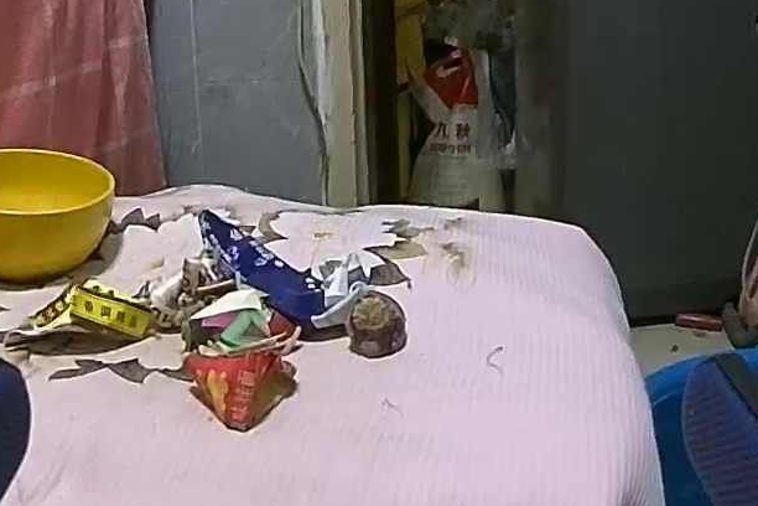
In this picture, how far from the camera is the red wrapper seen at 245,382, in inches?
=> Somewhere near 13.2 inches.
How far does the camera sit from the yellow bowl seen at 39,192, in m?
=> It's roughly 0.598 metres from the lens.
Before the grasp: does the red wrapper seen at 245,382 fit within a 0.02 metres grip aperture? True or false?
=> false
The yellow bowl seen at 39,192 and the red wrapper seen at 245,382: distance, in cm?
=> About 34.4 centimetres.
